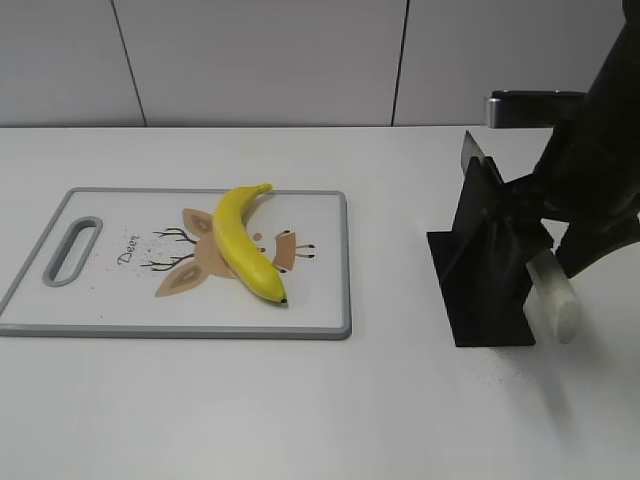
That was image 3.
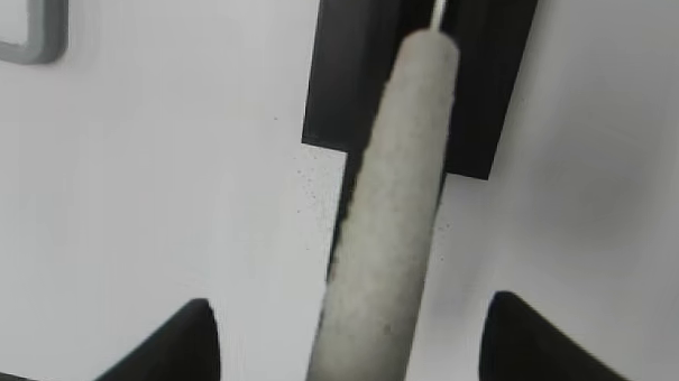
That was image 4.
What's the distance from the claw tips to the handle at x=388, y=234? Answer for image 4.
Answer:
About 39 mm.
